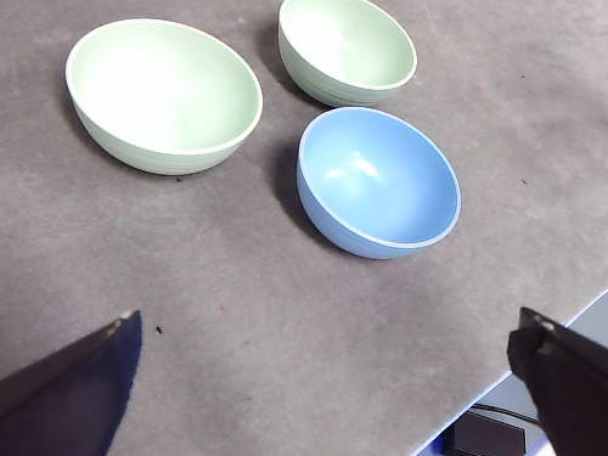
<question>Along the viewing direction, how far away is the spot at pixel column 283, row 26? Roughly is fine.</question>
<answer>Approx. 49 centimeters</answer>
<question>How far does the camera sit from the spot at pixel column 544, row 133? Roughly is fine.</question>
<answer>Approx. 63 centimeters</answer>
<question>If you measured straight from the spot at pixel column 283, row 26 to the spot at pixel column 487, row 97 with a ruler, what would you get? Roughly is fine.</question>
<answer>Approx. 27 centimeters</answer>
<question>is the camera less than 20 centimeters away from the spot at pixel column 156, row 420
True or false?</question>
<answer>False</answer>
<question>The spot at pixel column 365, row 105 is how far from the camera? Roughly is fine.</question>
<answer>Approx. 53 centimeters</answer>
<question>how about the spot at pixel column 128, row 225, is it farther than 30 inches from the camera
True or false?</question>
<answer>False</answer>
